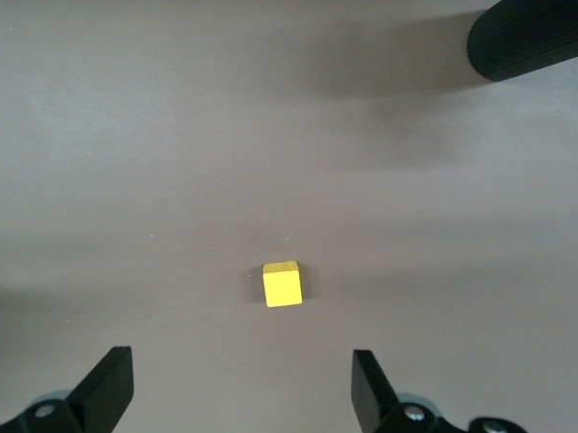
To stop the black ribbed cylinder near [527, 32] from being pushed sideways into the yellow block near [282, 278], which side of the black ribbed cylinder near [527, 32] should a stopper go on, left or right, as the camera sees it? Left
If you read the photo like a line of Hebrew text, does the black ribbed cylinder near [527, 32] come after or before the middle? Before
